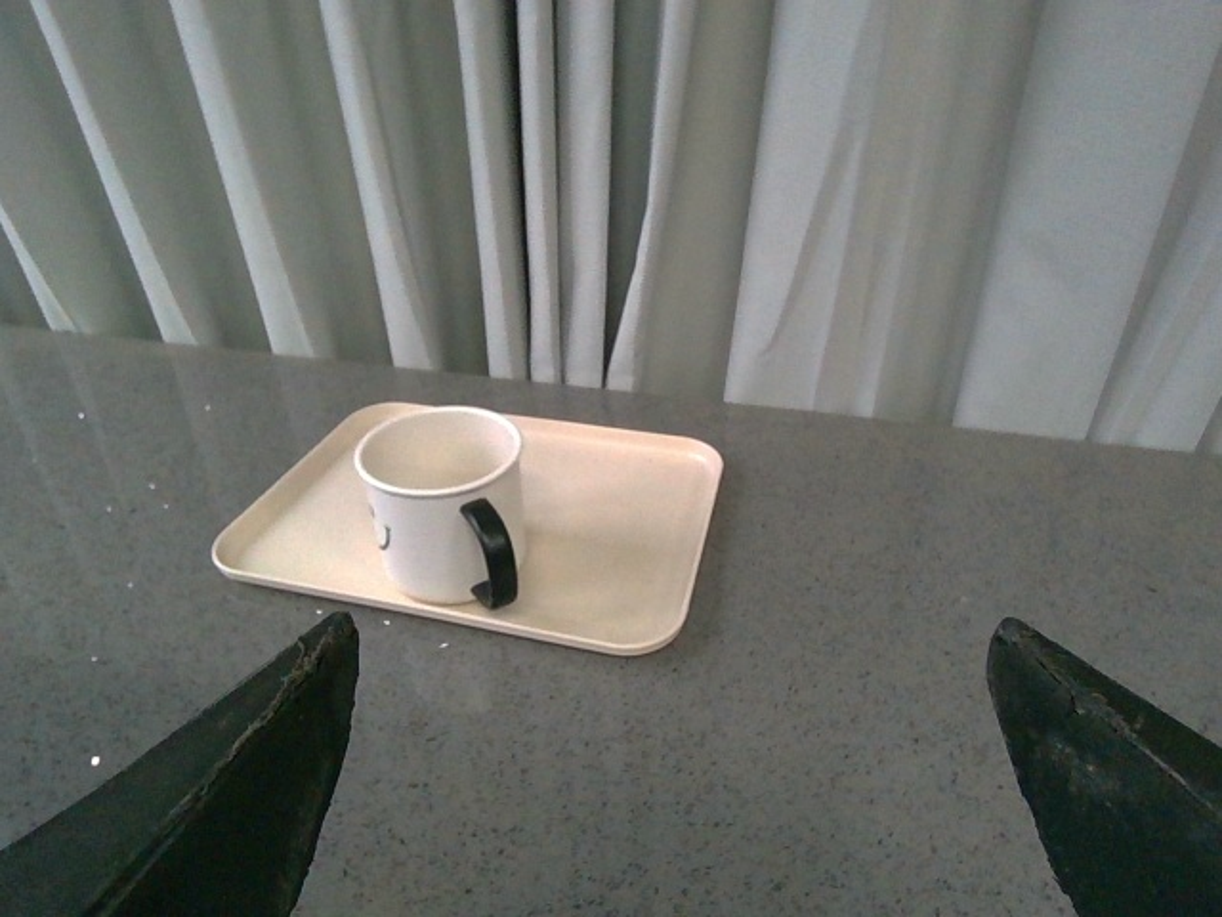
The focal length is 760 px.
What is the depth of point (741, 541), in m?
0.504
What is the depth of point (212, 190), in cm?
71.4
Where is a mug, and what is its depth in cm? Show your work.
Pixel: (440, 469)
Opposite edges: (437, 407), (445, 602)
Size in pixels = sqrt((445 - 437)**2 + (602 - 407)**2) = 195 px
True size ~ 12.0 cm
Depth = focal length * true size / size in pixels = 760 * 12.0 / 195 = 46.8 cm
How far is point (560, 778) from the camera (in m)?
0.353
